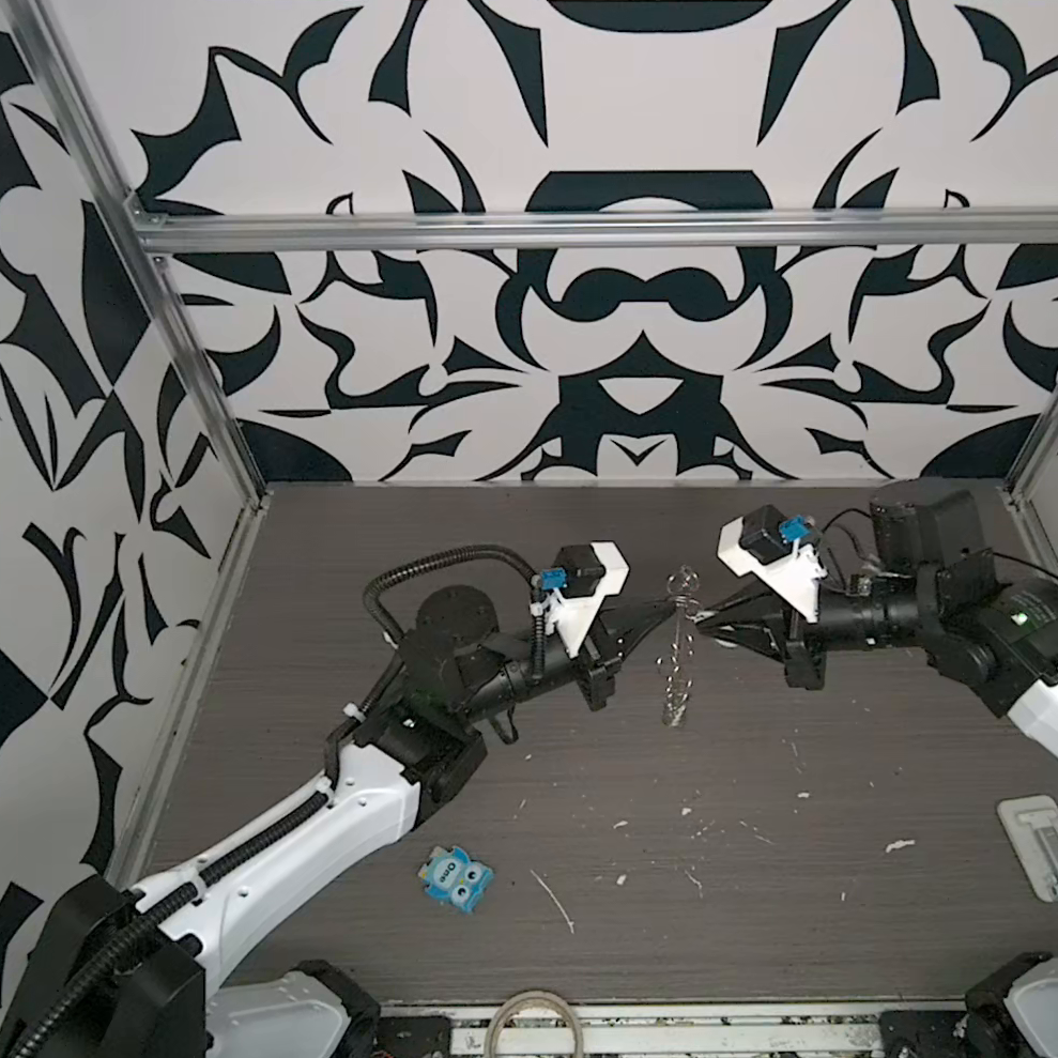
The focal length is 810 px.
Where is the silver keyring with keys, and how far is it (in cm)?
(720, 730), 97.3 cm
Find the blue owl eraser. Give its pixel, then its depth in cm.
(453, 875), 85.0 cm
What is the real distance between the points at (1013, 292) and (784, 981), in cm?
86.7
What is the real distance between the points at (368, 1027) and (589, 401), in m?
0.809
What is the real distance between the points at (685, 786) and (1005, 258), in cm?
75.3
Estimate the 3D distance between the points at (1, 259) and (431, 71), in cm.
45.2
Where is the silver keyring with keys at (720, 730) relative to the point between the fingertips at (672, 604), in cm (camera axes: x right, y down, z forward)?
8.1, 16.3, 27.6
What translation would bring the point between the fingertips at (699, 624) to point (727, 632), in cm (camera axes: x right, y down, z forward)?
2.3, 0.6, -0.9
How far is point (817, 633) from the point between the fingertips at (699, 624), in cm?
10.7
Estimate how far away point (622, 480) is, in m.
1.267
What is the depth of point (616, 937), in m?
0.833
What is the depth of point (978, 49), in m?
0.820
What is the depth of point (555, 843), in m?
0.892
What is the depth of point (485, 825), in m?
0.905
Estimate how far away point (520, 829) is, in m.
0.904
